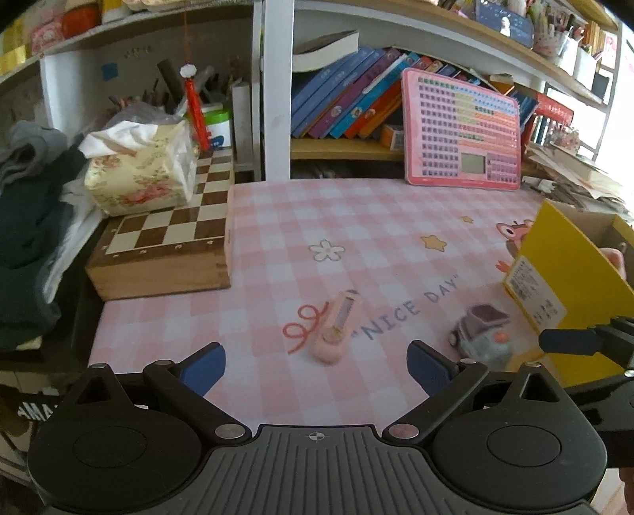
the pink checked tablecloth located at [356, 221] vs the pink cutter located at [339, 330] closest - the pink cutter
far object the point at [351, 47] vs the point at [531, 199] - the point at [531, 199]
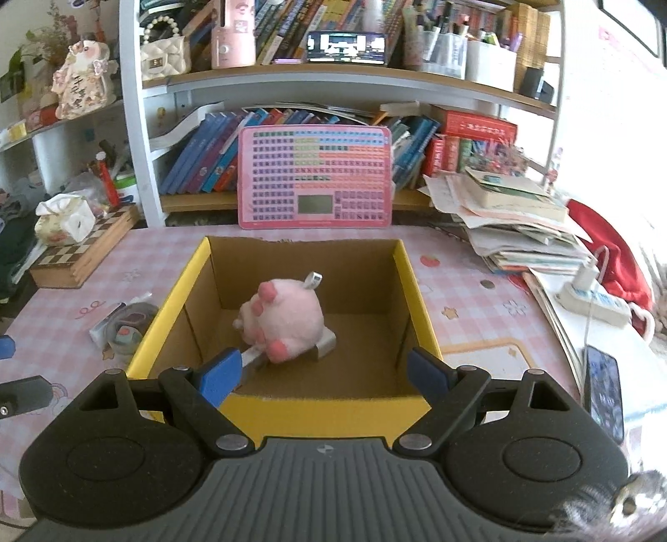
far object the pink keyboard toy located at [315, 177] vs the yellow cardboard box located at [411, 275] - the pink keyboard toy
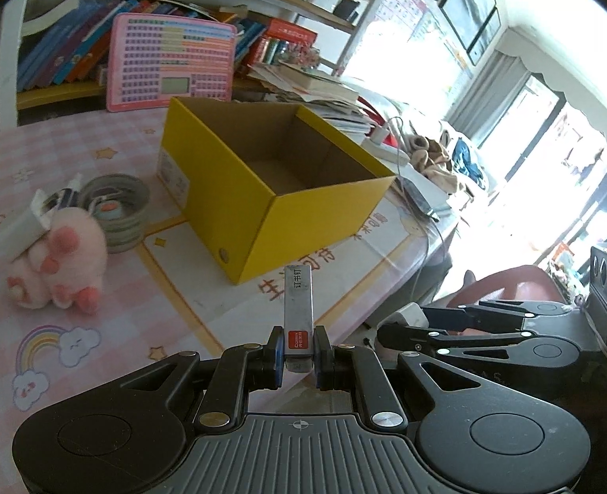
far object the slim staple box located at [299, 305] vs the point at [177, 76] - the point at [177, 76]
